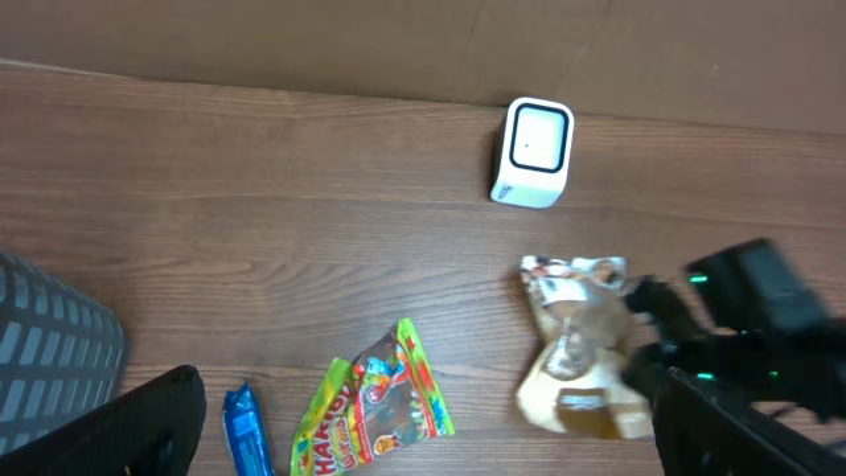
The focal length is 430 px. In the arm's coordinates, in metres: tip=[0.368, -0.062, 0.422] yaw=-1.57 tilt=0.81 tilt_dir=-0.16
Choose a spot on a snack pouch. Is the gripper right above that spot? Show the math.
Snack pouch: pixel (377, 409)
Spot straight below the gripper: (362, 392)
Offset right in the picture ≈ 0.016 m
Offset up in the picture ≈ -0.017 m
Picture right, in the arm's axes = (cos(yaw), sin(yaw)) = (cos(-1.57), sin(-1.57)) = (0.001, -1.000)
Picture up, in the arm's axes = (-sin(yaw), cos(yaw)) = (1.000, 0.001)
Move = offset right × picture right + offset up × picture up = 0.016 × (0.001, -1.000) + (-0.017) × (1.000, 0.001) = (-0.017, -0.016) m
New position = tip + move = (0.368, -0.062) + (-0.017, -0.016) = (0.351, -0.078) m
Distance to move = √((-0.017)² + (-0.016)²) = 0.023 m
Lined up (within 0.02 m)? 0.023 ≥ 0.02, so no
